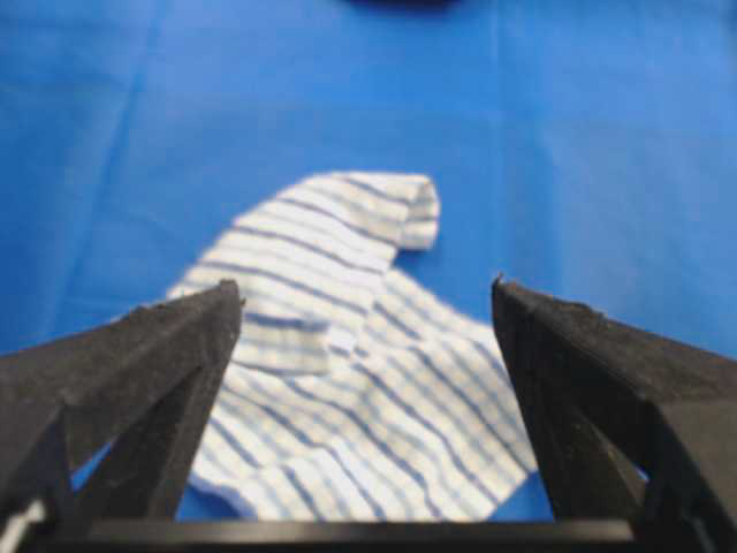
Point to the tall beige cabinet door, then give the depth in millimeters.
not in frame

distance from camera to point (x=260, y=507), in millimeters? Roughly is fine.
359

Locate the towel with one point.
(x=346, y=369)

